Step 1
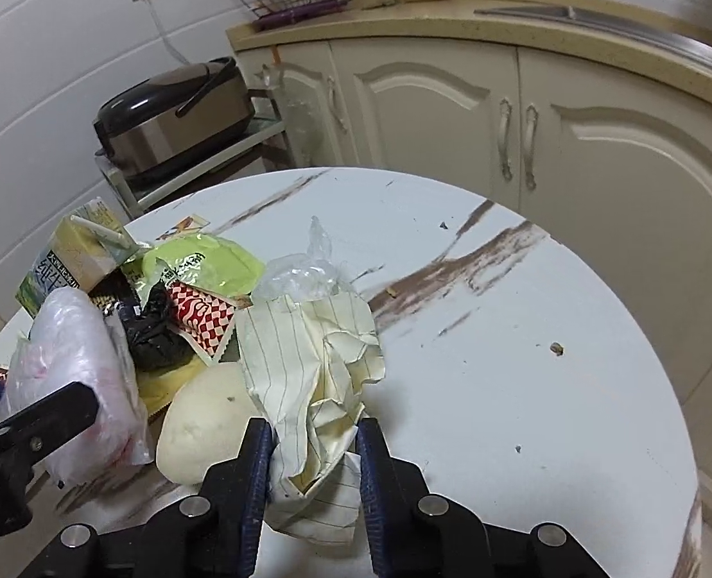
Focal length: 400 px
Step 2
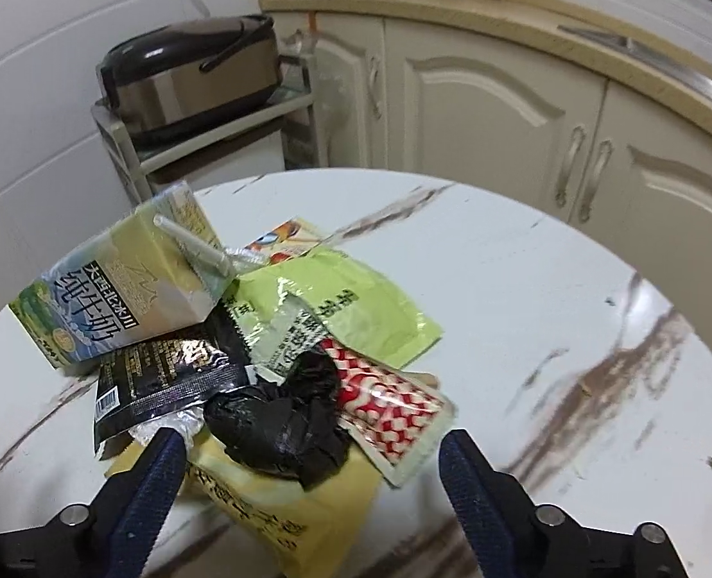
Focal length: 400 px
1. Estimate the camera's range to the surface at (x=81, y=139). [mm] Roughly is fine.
759 mm.
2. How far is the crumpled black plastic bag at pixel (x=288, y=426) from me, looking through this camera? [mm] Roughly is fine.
127 mm.
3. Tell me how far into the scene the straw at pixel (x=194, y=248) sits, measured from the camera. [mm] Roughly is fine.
139 mm.
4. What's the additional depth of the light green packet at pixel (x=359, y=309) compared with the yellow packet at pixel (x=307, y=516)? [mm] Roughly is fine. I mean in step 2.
54 mm.
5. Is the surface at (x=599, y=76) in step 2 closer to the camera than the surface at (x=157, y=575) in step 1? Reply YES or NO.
NO.
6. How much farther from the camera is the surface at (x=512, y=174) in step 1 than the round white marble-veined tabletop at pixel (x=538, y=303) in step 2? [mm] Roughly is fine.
411 mm.
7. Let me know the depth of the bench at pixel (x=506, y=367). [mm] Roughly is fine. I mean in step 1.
178 mm.
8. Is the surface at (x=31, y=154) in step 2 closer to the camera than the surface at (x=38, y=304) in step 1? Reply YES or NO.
NO.
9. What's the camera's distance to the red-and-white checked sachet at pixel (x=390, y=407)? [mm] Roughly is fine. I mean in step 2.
145 mm.
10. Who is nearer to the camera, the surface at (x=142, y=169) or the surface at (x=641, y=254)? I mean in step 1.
The surface at (x=641, y=254).
